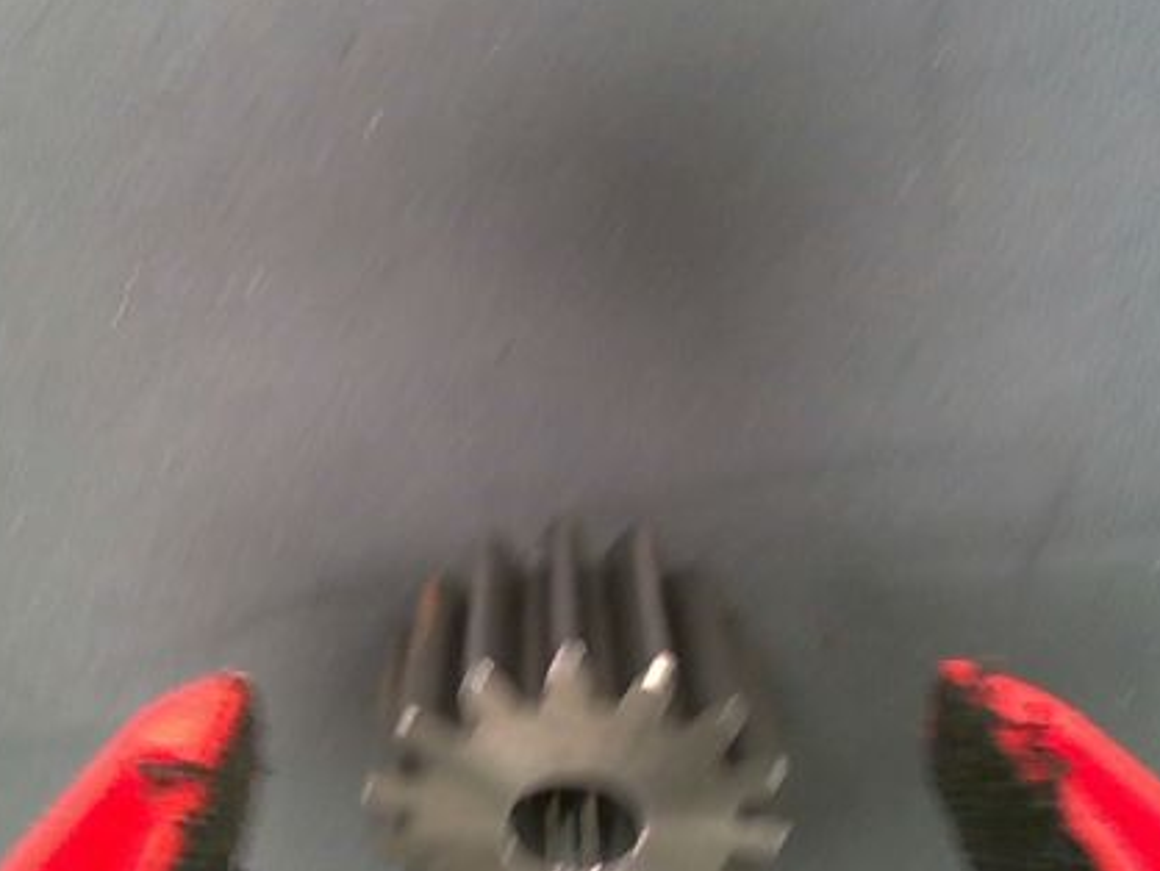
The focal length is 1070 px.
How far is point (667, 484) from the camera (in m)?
0.135
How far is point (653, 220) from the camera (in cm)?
12.1
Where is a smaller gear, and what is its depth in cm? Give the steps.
Pixel: (584, 780)
Endpoints: (386, 837), (751, 673)
Size in the image = sqrt((751 - 386)^2 + (837 - 673)^2) = 400 px
Real size ≈ 3.7 cm
Distance from the camera = focal length * real size / size in the image = 1070 * 3.7 / 400 = 9.9 cm
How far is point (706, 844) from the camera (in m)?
0.098
